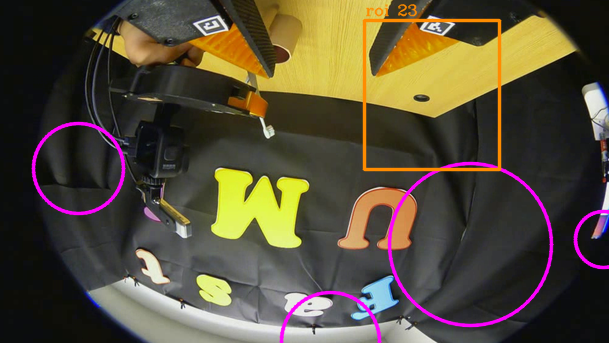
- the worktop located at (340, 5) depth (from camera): 19 centimetres
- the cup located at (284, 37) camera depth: 24 centimetres
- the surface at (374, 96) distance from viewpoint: 55 centimetres
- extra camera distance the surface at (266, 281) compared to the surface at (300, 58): 32 centimetres
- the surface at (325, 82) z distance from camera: 52 centimetres
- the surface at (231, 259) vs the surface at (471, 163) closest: the surface at (471, 163)
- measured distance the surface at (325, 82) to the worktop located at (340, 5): 33 centimetres
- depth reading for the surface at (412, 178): 62 centimetres
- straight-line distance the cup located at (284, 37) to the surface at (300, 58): 17 centimetres
